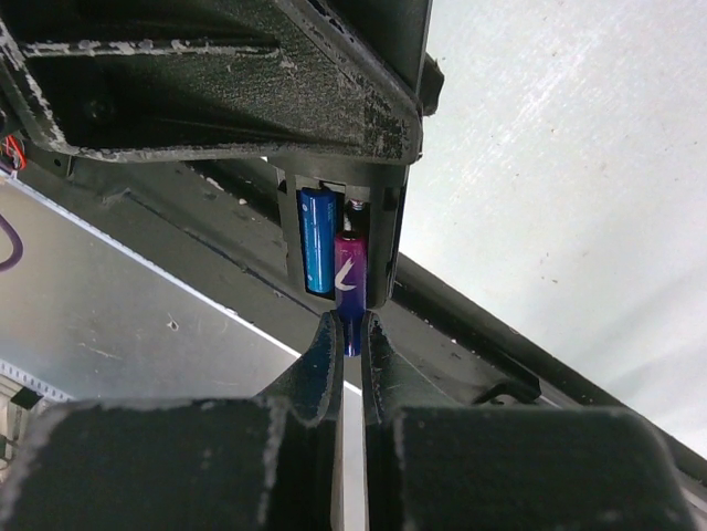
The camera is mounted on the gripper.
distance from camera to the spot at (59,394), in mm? Its depth is about 602 mm.
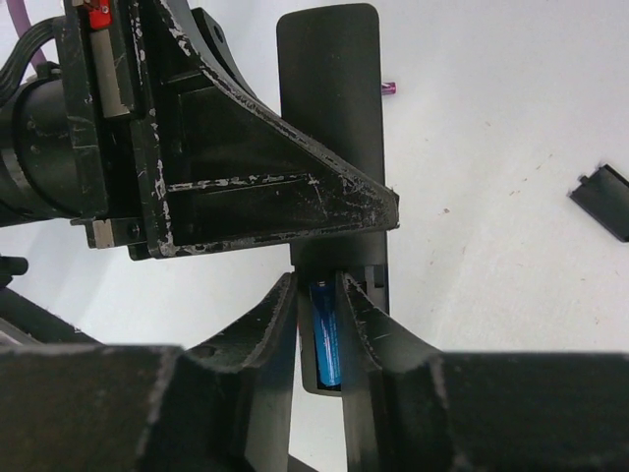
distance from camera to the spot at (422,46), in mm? Its depth is about 372 mm.
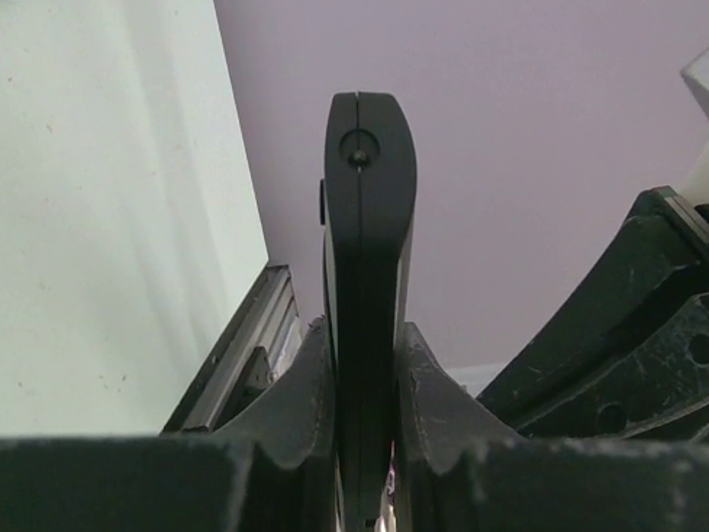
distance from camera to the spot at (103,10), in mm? Its depth is about 384 mm.
